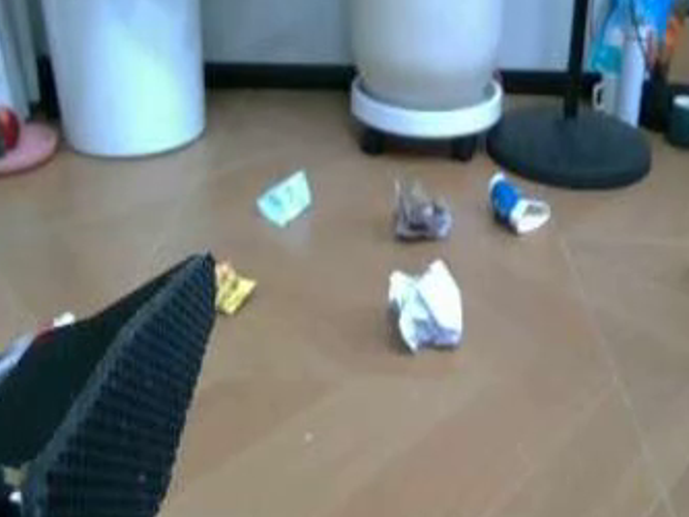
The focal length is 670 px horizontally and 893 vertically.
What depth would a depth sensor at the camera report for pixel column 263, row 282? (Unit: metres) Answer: 1.22
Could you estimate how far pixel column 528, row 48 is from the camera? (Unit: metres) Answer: 2.03
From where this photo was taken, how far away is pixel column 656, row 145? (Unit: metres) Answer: 1.70
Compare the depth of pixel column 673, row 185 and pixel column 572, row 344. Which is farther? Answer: pixel column 673, row 185
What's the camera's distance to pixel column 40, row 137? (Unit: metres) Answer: 1.75
